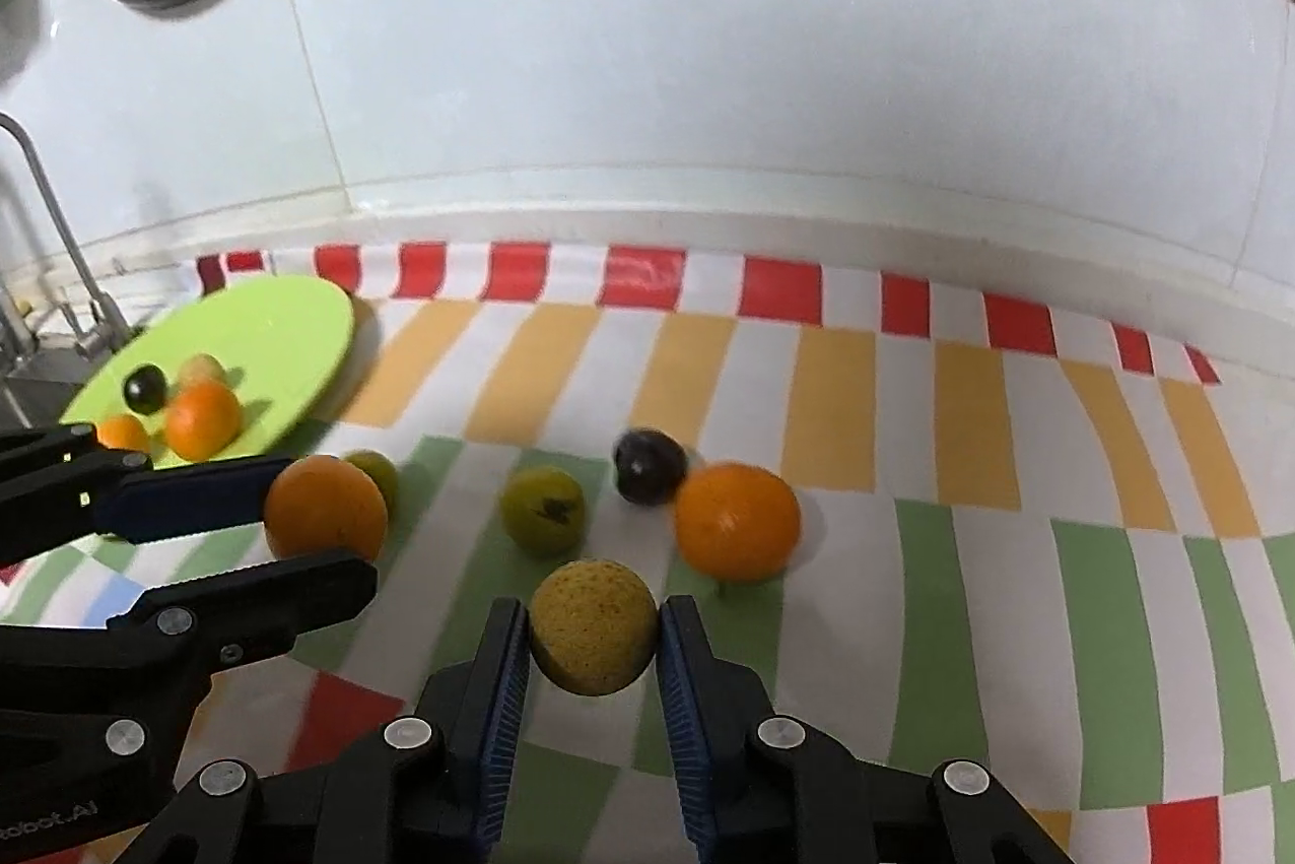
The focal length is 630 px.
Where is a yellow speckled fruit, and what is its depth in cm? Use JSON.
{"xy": [591, 627], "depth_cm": 11.0}
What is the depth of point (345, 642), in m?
0.193
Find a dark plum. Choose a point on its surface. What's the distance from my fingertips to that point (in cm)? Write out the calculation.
Where the fingertips would meet: pixel (597, 619), depth ≈ 12.9 cm
Dark plum: pixel (650, 465), depth ≈ 21.1 cm
Forward = object depth - fingertip depth = 21.1 - 12.9 = 8.2 cm
Right of the fingertips ≈ 1.8 cm
Down from the fingertips ≈ -3.0 cm
Distance = sqrt(forward^2 + right^2 + down^2) = sqrt(8.2^2 + 1.8^2 + (-3.0)^2) = 8.9 cm
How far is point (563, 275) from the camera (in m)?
0.335
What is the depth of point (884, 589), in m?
0.185
